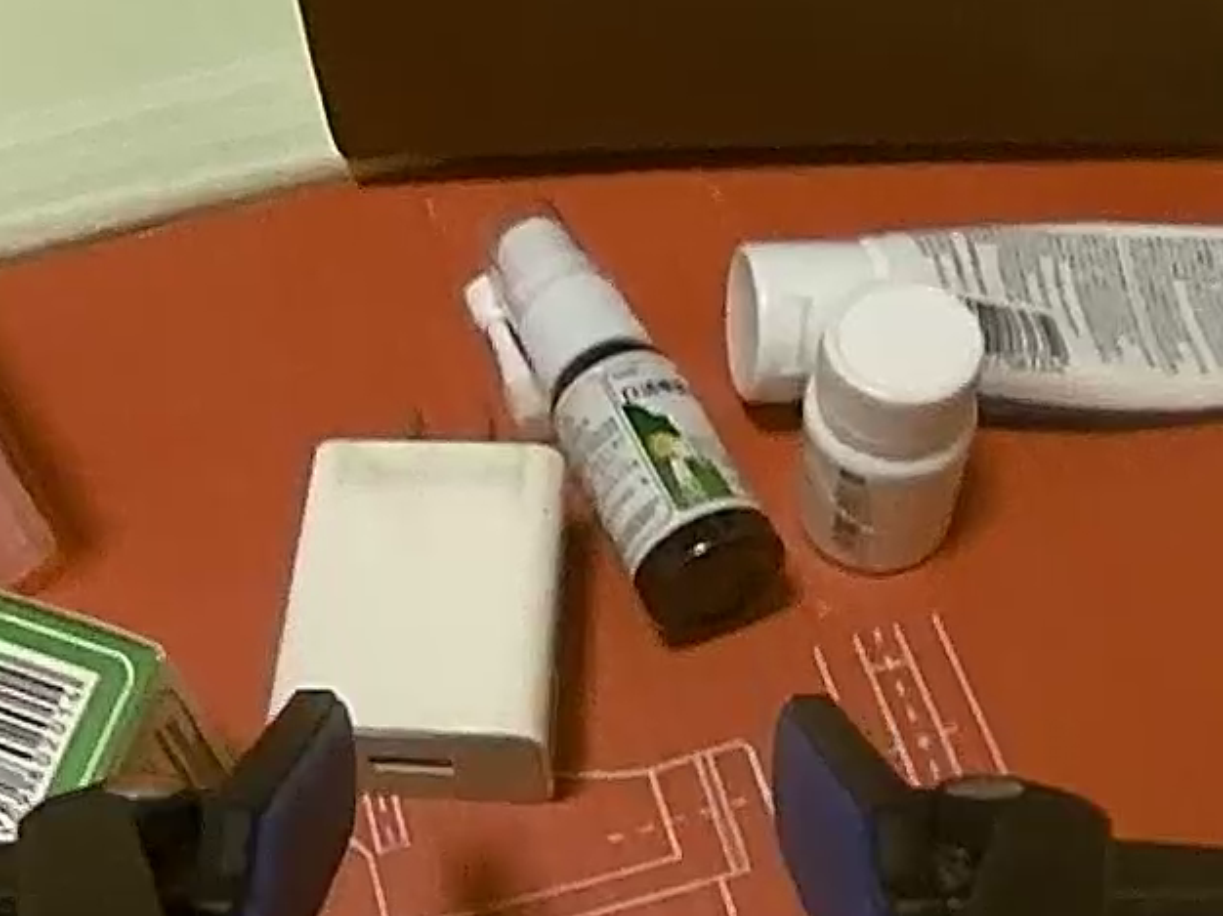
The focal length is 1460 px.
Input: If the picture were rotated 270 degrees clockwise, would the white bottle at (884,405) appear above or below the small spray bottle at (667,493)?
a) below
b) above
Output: b) above
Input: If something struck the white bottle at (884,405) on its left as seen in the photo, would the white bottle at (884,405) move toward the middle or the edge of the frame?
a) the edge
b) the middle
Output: a) the edge
